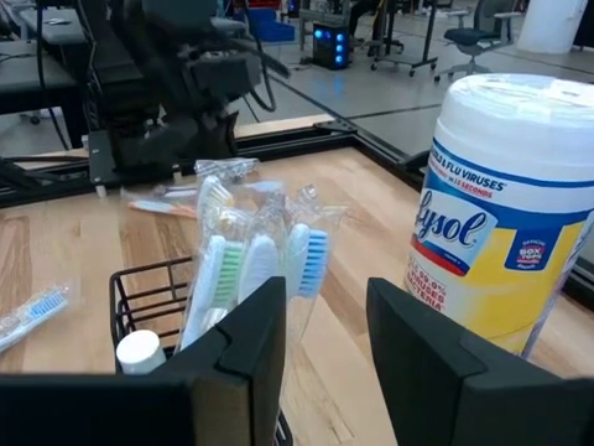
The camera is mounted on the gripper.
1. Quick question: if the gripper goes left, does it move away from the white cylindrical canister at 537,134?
Yes.
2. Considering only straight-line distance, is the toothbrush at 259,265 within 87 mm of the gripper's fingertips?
Yes.
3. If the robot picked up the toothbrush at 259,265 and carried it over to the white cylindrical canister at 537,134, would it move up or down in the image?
up
